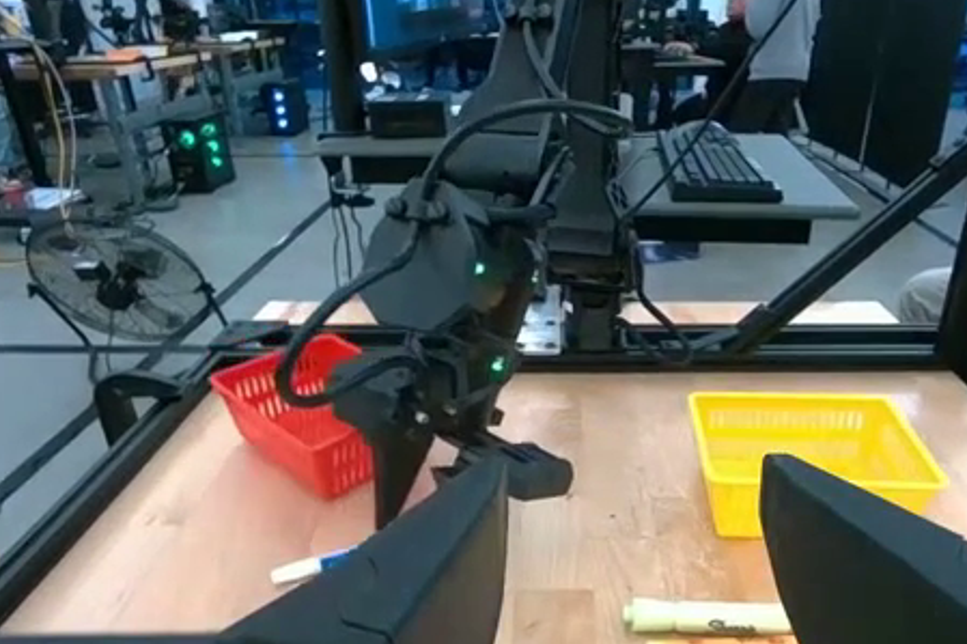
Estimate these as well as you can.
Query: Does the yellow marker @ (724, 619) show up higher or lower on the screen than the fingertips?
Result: The yellow marker @ (724, 619) is lower in the picture.
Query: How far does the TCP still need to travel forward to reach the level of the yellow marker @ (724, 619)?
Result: Looks like 22.1 cm.
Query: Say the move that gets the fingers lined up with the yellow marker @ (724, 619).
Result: Move the gripper 8.1 cm right and 21.7 cm down.
